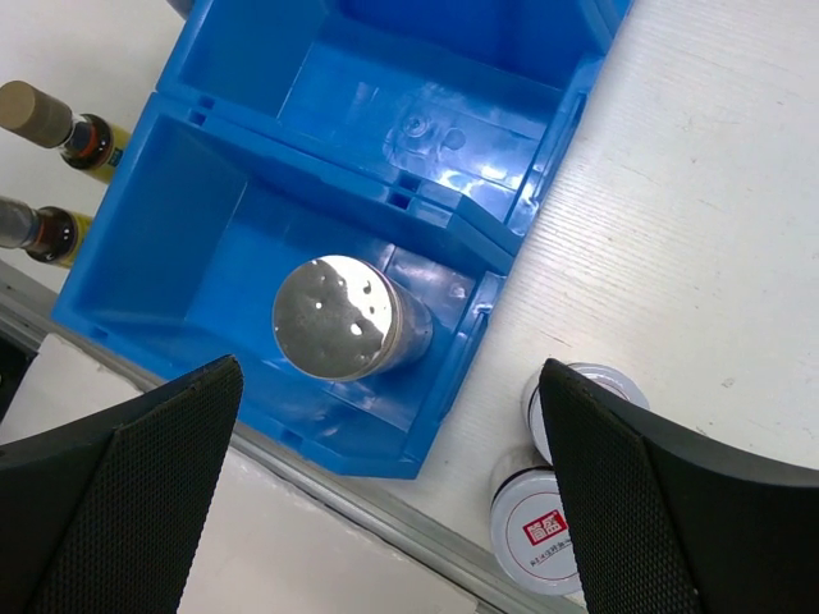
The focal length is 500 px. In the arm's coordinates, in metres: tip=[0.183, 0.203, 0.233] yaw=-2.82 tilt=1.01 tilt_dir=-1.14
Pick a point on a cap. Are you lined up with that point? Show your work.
Cap: at (35, 115)
Spot straight below the gripper: (449, 372)
Gap right in the picture ≈ -0.213 m
Gap up in the picture ≈ 0.138 m
Picture right, in the arm's axes = (cos(yaw), sin(yaw)) = (cos(-2.82), sin(-2.82)) = (-0.949, -0.316)
Picture up, in the arm's axes = (-sin(yaw), cos(yaw)) = (0.316, -0.949)
Move = gap right * picture right + gap up * picture up = -0.213 * (-0.949, -0.316) + 0.138 * (0.316, -0.949) = (0.246, -0.064) m
Target = tip + move = (0.183, 0.203) + (0.246, -0.064) = (0.429, 0.139) m
Distance to move = sqrt(0.246^2 + (-0.064)^2) = 0.254 m
Lined up (within 0.02 m)? 0.254 >= 0.02, so no
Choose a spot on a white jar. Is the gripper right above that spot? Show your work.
White jar: at (532, 549)
Spot straight below the gripper: (449, 372)
Gap right in the picture ≈ 0.047 m
Gap up in the picture ≈ -0.090 m
Picture right, in the arm's axes = (cos(yaw), sin(yaw)) = (cos(-2.82), sin(-2.82)) = (-0.949, -0.316)
Picture up, in the arm's axes = (-sin(yaw), cos(yaw)) = (0.316, -0.949)
Move = gap right * picture right + gap up * picture up = 0.047 * (-0.949, -0.316) + (-0.090) * (0.316, -0.949) = (-0.073, 0.071) m
Target = tip + move = (0.183, 0.203) + (-0.073, 0.071) = (0.110, 0.274) m
Distance to move = sqrt((-0.073)^2 + 0.071^2) = 0.102 m
Lined up (within 0.02 m)? 0.102 >= 0.02, so no
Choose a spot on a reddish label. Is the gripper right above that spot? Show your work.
Reddish label: at (547, 525)
Spot straight below the gripper: (449, 372)
Gap right in the picture ≈ 0.054 m
Gap up in the picture ≈ -0.078 m
Picture right, in the arm's axes = (cos(yaw), sin(yaw)) = (cos(-2.82), sin(-2.82)) = (-0.949, -0.316)
Picture up, in the arm's axes = (-sin(yaw), cos(yaw)) = (0.316, -0.949)
Move = gap right * picture right + gap up * picture up = 0.054 * (-0.949, -0.316) + (-0.078) * (0.316, -0.949) = (-0.076, 0.057) m
Target = tip + move = (0.183, 0.203) + (-0.076, 0.057) = (0.107, 0.260) m
Distance to move = sqrt((-0.076)^2 + 0.057^2) = 0.095 m
Lined up (within 0.02 m)? 0.095 >= 0.02, so no
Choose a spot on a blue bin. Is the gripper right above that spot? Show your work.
Blue bin: at (393, 134)
Spot straight below the gripper: (449, 372)
Gap right in the picture ≈ -0.047 m
Gap up in the picture ≈ 0.183 m
Picture right, in the arm's axes = (cos(yaw), sin(yaw)) = (cos(-2.82), sin(-2.82)) = (-0.949, -0.316)
Picture up, in the arm's axes = (-sin(yaw), cos(yaw)) = (0.316, -0.949)
Move = gap right * picture right + gap up * picture up = -0.047 * (-0.949, -0.316) + 0.183 * (0.316, -0.949) = (0.102, -0.159) m
Target = tip + move = (0.183, 0.203) + (0.102, -0.159) = (0.285, 0.044) m
Distance to move = sqrt(0.102^2 + (-0.159)^2) = 0.189 m
Lined up (within 0.02 m)? 0.189 >= 0.02, so no
